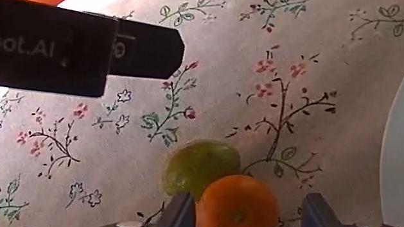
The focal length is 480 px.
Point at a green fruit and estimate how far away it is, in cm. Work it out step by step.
Location: (201, 165)
Endpoints: (162, 190), (230, 146)
Span in the image = sqrt((230 - 162)^2 + (190 - 146)^2) = 81 px
Actual span: about 3.6 cm
Distance from the camera = focal length * actual span / span in the image = 480 * 3.6 / 81 = 21.3 cm
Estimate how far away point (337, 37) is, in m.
0.249
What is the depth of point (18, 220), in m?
0.237
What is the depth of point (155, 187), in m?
0.226
